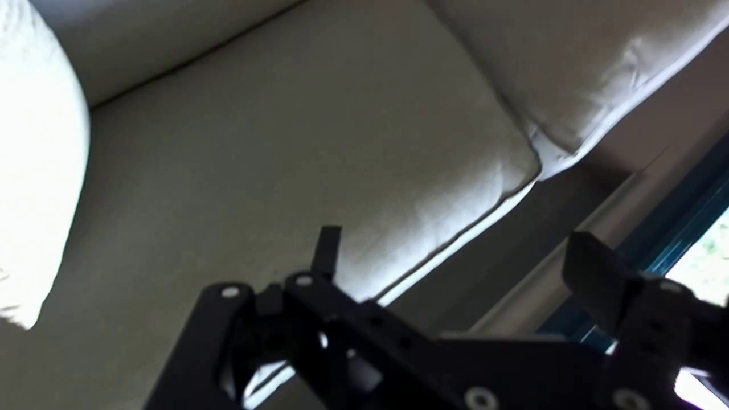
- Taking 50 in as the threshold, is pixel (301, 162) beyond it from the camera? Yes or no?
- no
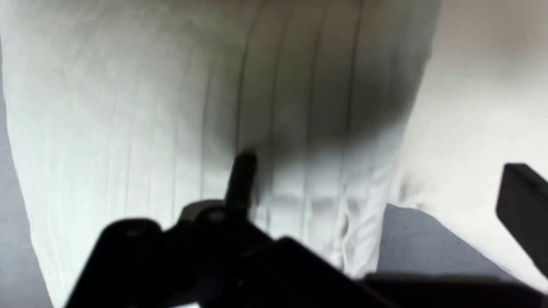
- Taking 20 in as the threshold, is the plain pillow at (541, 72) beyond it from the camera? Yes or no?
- no
